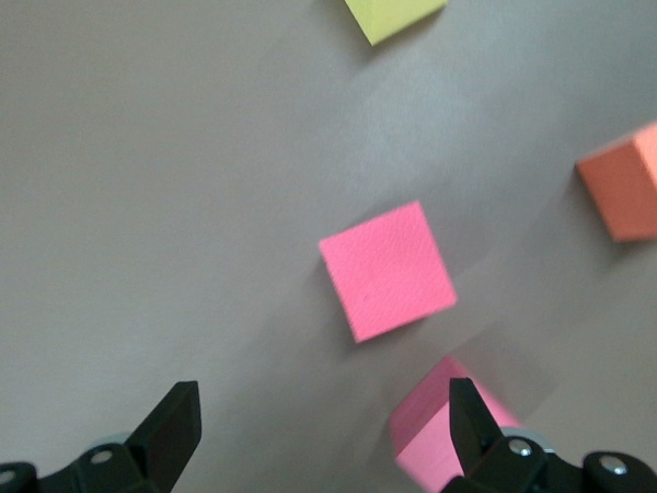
Someone named the side of the pink block at pixel (x=385, y=267) that the red block at pixel (x=643, y=180) is on and got it wrong. Which side did they name, left or right?
(A) right
(B) left
(B)

Picture this frame reflected across its vertical center line. On which side of the red block at pixel (x=643, y=180), left or right, does the pink block at pixel (x=385, y=267) land?
(A) left
(B) right
(B)

